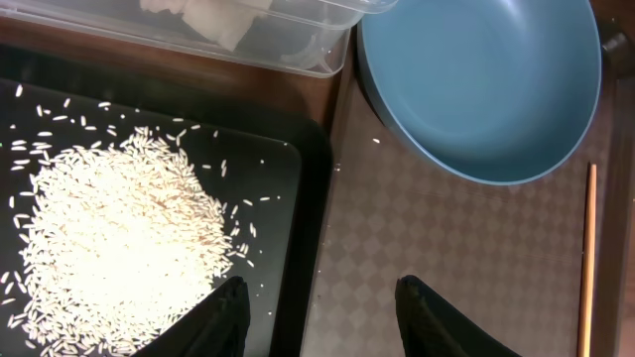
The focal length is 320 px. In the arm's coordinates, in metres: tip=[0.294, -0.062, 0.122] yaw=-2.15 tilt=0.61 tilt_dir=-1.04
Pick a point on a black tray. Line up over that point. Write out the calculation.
Black tray: at (279, 138)
Where the gripper would land: (261, 242)
Gap right in the picture ≈ 0.010 m
Gap up in the picture ≈ 0.071 m
Picture right, in the arm's axes = (cos(yaw), sin(yaw)) = (cos(-2.15), sin(-2.15)) = (-0.547, -0.837)
Picture up, in the arm's axes = (-sin(yaw), cos(yaw)) = (0.837, -0.547)
Move = gap right × picture right + gap up × picture up = 0.010 × (-0.547, -0.837) + 0.071 × (0.837, -0.547) = (0.054, -0.047) m
Goal = tip + move = (0.294, -0.062) + (0.054, -0.047) = (0.348, -0.109) m
Length of the move = √(0.054² + (-0.047)²) = 0.072 m
Lined up before the move (within 0.02 m)? 0.072 ≥ 0.02, so no
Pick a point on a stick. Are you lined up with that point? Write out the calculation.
Stick: at (591, 188)
Where the gripper would land: (261, 242)
Gap right in the picture ≈ 0.305 m
Gap up in the picture ≈ 0.042 m
Picture right, in the arm's axes = (cos(yaw), sin(yaw)) = (cos(-2.15), sin(-2.15)) = (-0.547, -0.837)
Picture up, in the arm's axes = (-sin(yaw), cos(yaw)) = (0.837, -0.547)
Move = gap right × picture right + gap up × picture up = 0.305 × (-0.547, -0.837) + 0.042 × (0.837, -0.547) = (-0.132, -0.278) m
Goal = tip + move = (0.294, -0.062) + (-0.132, -0.278) = (0.162, -0.340) m
Length of the move = √((-0.132)² + (-0.278)²) = 0.308 m
Lined up (within 0.02 m)? 0.308 ≥ 0.02, so no
